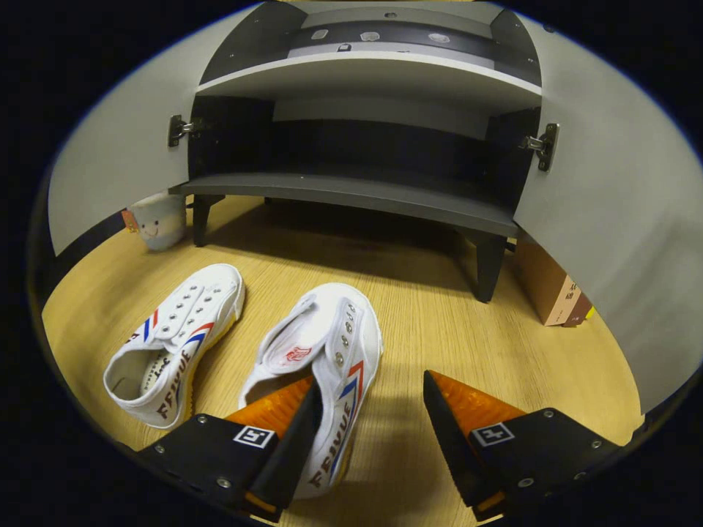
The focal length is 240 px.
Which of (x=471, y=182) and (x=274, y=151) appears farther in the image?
(x=274, y=151)

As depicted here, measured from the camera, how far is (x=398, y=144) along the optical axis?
413 millimetres

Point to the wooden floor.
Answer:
(444, 329)

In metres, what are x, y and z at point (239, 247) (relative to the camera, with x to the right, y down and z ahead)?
(-0.189, -0.032, 0.359)

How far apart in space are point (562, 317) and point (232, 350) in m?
0.41

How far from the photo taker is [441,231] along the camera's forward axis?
0.47 m

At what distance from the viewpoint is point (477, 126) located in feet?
1.15

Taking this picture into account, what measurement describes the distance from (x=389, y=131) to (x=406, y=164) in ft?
0.29

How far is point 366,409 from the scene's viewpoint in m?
0.15

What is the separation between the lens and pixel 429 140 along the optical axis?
39.4cm

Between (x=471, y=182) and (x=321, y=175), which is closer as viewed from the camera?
(x=321, y=175)

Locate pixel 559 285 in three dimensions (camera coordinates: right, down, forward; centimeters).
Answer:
(26.7, 3.1, 21.1)

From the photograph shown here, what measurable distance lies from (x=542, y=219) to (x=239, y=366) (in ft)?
1.04

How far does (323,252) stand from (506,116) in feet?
1.40

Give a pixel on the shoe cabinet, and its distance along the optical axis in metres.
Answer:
(356, 198), 0.228 metres

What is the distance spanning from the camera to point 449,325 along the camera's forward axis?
0.791 ft

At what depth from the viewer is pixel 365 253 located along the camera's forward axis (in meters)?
0.36

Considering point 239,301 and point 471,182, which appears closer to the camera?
point 239,301

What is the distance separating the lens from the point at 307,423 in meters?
0.09
